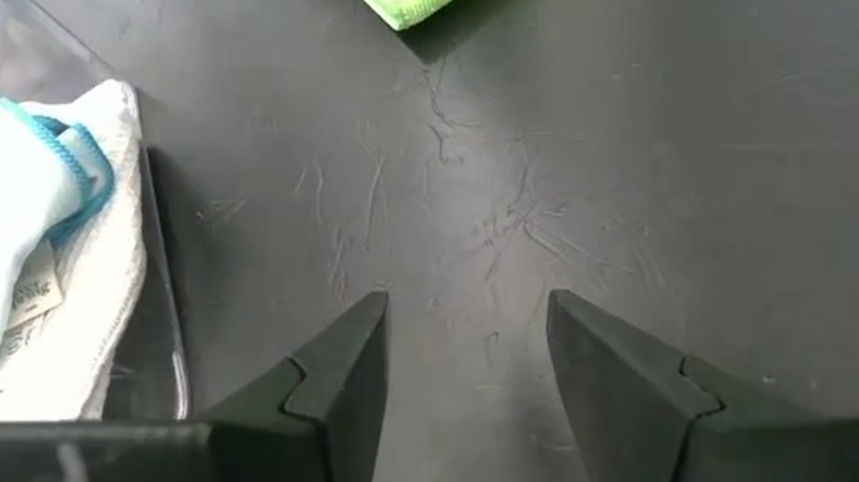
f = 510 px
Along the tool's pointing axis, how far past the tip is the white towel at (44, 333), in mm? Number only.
80
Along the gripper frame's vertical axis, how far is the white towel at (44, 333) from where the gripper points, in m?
0.053 down
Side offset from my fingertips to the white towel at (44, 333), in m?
0.163 left
